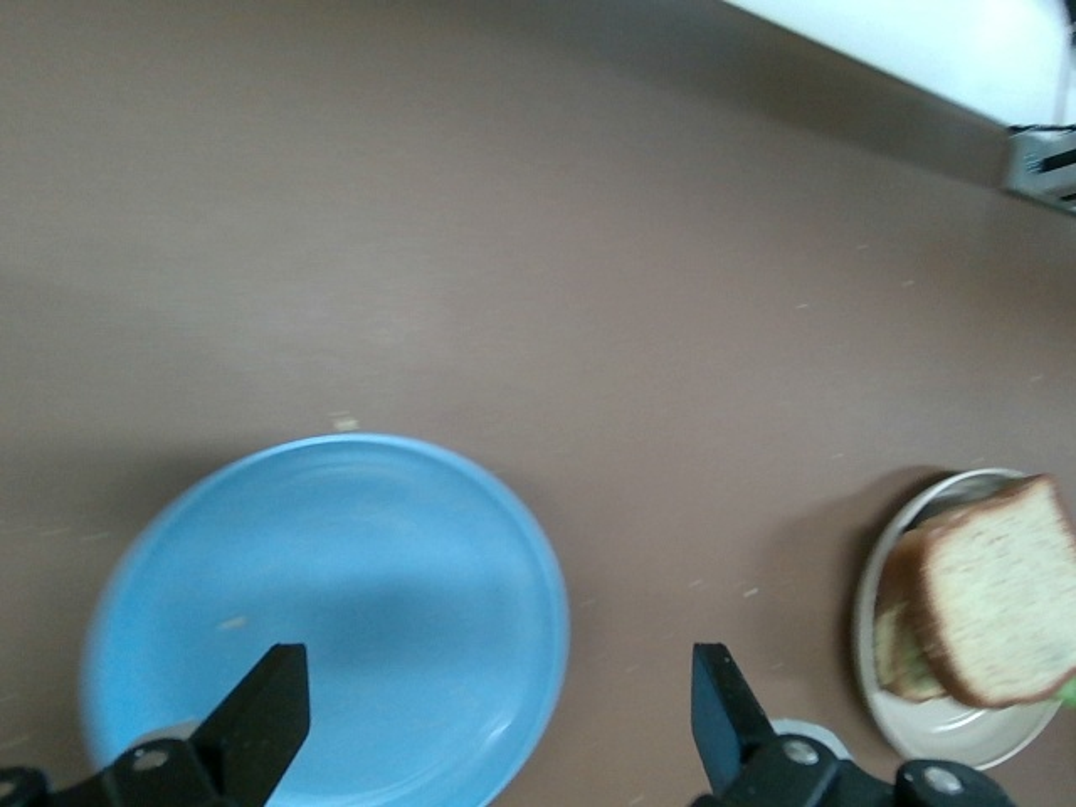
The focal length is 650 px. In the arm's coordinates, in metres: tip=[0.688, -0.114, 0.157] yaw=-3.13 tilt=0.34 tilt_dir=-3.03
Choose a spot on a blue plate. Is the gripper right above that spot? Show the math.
Blue plate: at (375, 550)
Where the gripper would land: (415, 524)
Error right in the picture ≈ -0.019 m
Error up in the picture ≈ -0.011 m
Picture right, in the arm's axes = (cos(yaw), sin(yaw)) = (cos(-3.13), sin(-3.13)) = (-1.000, -0.012)
Picture up, in the arm's axes = (-sin(yaw), cos(yaw)) = (0.012, -1.000)
Move = error right · picture right + error up · picture up = -0.019 · (-1.000, -0.012) + (-0.011) · (0.012, -1.000) = (0.019, 0.011) m
New position = tip + move = (0.688, -0.114) + (0.019, 0.011) = (0.707, -0.103) m
Length of the move = √(0.019² + 0.011²) = 0.022 m
Lined up (within 0.02 m)? 0.022 ≥ 0.02, so no
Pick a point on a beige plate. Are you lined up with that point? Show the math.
Beige plate: at (935, 730)
Where the gripper would land: (415, 524)
Error right in the picture ≈ 0.332 m
Error up in the picture ≈ -0.167 m
Picture right, in the arm's axes = (cos(yaw), sin(yaw)) = (cos(-3.13), sin(-3.13)) = (-1.000, -0.012)
Picture up, in the arm's axes = (-sin(yaw), cos(yaw)) = (0.012, -1.000)
Move = error right · picture right + error up · picture up = 0.332 · (-1.000, -0.012) + (-0.167) · (0.012, -1.000) = (-0.334, 0.163) m
New position = tip + move = (0.688, -0.114) + (-0.334, 0.163) = (0.354, 0.049) m
Length of the move = √((-0.334)² + 0.163²) = 0.372 m
Lined up (within 0.02 m)? 0.372 ≥ 0.02, so no
